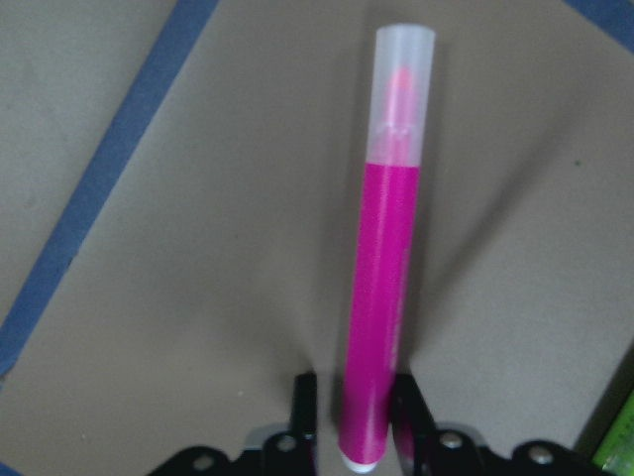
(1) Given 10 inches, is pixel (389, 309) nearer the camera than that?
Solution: Yes
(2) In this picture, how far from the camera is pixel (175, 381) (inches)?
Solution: 6.3 inches
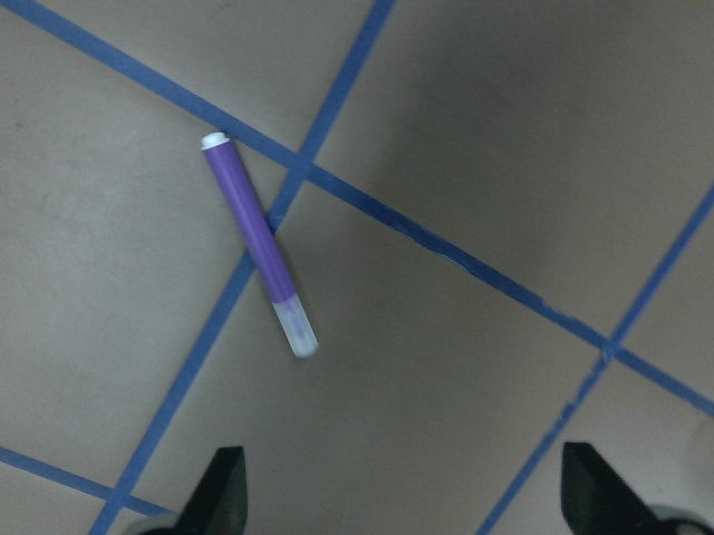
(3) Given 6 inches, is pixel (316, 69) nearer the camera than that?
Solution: No
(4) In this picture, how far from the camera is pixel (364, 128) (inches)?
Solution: 11.4 inches
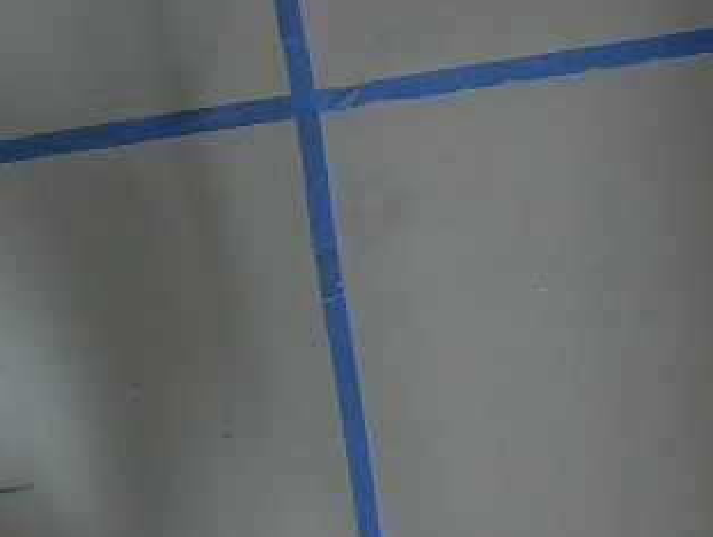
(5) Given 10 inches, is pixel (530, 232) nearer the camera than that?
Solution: No
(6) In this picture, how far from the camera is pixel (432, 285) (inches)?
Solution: 18.4 inches
